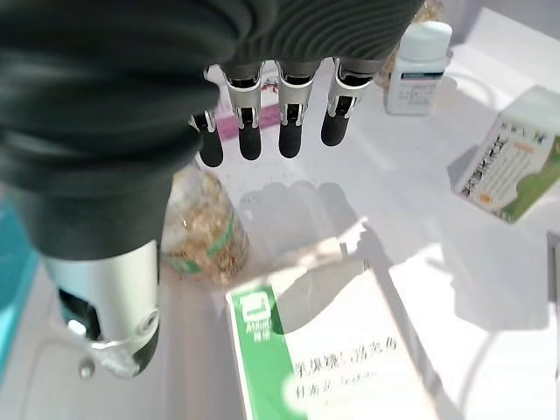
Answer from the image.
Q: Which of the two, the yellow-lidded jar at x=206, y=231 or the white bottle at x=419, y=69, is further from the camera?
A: white bottle
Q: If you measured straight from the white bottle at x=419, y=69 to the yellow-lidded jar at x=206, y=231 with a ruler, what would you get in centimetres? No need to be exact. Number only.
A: 23
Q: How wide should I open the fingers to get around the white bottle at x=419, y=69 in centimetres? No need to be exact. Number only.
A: 4
